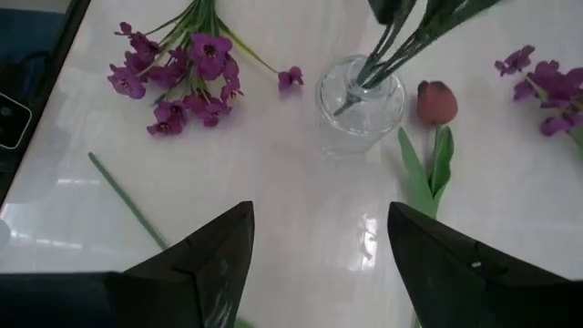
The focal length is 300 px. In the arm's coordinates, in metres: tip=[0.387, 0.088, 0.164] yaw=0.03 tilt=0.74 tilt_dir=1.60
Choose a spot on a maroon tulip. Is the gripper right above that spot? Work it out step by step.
Maroon tulip: at (435, 103)
Going straight down, the gripper lands at: (307, 254)
Error right in the picture ≈ 0.123 m
Error up in the picture ≈ 0.136 m
Picture right, in the arm's axes = (cos(yaw), sin(yaw)) = (cos(0.03), sin(0.03)) = (1.000, 0.030)
Picture up, in the arm's axes = (-sin(yaw), cos(yaw)) = (-0.030, 1.000)
Move = error right * picture right + error up * picture up = 0.123 * (1.000, 0.030) + 0.136 * (-0.030, 1.000) = (0.119, 0.140) m
New position = tip + move = (0.387, 0.088) + (0.119, 0.140) = (0.506, 0.228) m
Distance to move = sqrt(0.119^2 + 0.140^2) = 0.184 m
Lined up (within 0.02 m)? 0.184 >= 0.02, so no
